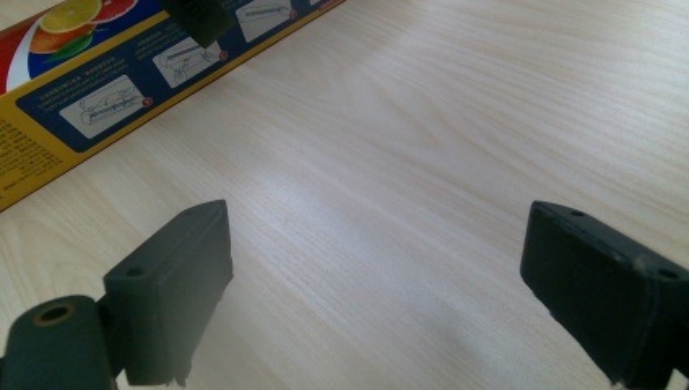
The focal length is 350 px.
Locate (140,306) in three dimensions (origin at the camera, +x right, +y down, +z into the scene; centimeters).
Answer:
(-3.6, 2.0, 6.1)

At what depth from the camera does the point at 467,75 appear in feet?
0.697

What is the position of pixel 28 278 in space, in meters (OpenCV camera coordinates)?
(-0.151, 0.040, 0.168)

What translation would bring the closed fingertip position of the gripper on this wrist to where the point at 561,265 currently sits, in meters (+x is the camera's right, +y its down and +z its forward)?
(0.041, 0.010, -0.032)

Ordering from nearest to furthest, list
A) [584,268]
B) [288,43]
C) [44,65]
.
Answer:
[584,268], [44,65], [288,43]

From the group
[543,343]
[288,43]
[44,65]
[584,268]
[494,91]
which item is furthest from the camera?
[288,43]

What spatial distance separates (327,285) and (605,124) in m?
0.171

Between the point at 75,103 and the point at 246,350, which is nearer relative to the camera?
the point at 246,350

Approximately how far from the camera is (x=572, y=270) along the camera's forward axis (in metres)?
0.077

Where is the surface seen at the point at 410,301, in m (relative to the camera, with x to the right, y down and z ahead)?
(0.029, 0.046, 0.153)

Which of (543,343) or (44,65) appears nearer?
(543,343)

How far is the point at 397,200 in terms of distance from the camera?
0.579 feet

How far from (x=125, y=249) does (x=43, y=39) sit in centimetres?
11.1

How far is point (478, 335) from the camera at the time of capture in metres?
0.145

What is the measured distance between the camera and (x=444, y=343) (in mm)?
144

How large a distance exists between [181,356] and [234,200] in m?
0.118

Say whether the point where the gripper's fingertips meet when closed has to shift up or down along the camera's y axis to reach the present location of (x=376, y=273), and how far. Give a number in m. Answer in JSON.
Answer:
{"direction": "down", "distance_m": 0.029}

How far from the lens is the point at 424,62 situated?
0.723ft

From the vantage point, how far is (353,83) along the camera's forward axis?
0.707 feet

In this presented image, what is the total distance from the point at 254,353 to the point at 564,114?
0.200 m

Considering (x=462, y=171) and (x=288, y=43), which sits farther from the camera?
(x=288, y=43)

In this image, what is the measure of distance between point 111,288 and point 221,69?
192mm

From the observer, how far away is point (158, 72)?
0.653 feet

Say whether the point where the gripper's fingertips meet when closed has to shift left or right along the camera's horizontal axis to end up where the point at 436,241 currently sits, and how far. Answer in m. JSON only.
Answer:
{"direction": "right", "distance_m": 0.034}

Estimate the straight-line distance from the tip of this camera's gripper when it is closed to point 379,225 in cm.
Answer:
6.0

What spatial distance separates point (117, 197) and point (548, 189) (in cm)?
22.2

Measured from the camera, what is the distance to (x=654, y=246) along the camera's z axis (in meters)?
0.157
